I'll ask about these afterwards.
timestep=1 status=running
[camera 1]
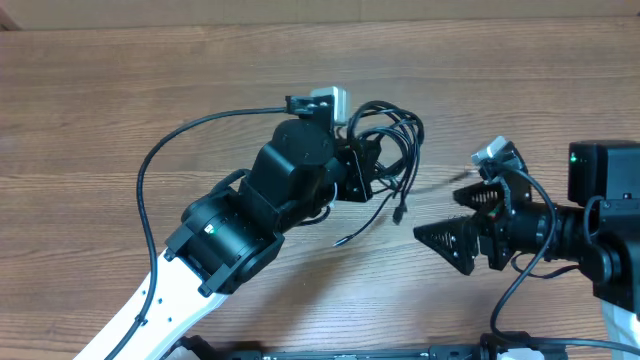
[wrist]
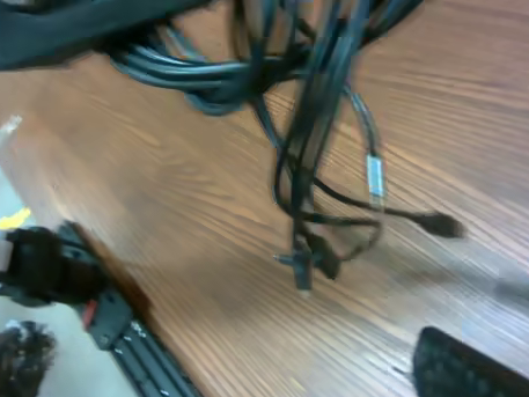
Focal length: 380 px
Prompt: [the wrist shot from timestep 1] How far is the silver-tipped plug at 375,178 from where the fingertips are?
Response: roughly 38.8 cm

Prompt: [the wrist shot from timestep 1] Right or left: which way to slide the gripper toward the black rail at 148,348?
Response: left

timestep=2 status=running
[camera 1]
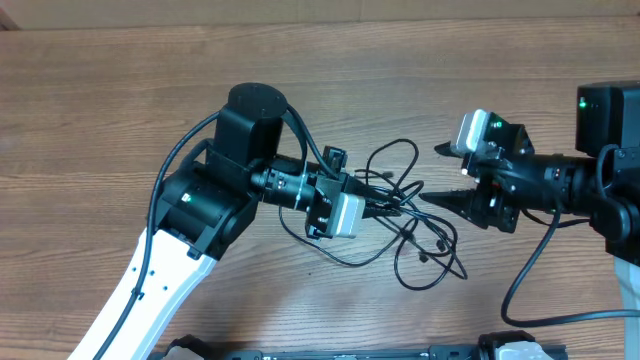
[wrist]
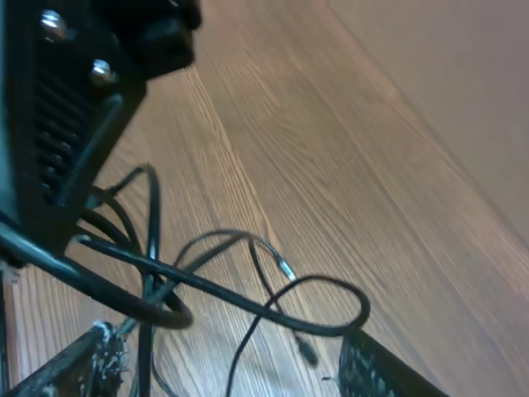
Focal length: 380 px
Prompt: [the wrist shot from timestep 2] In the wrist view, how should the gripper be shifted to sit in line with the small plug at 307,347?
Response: right 8.7 cm, down 28.7 cm

